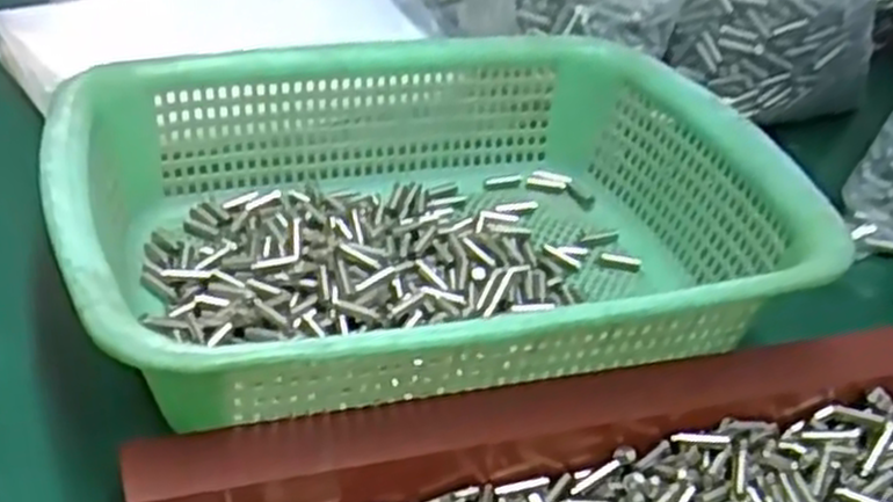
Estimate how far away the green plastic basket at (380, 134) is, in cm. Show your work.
Opposite edges: (56, 266), (815, 184)
Physical size ~ 33.5 cm
Size in the image = sqrt((815 - 56)**2 + (266 - 184)**2) = 763 px
Focal length ~ 920 px
Distance from the camera = focal length * physical size / size in the image = 920 * 33.5 / 763 = 40.4 cm
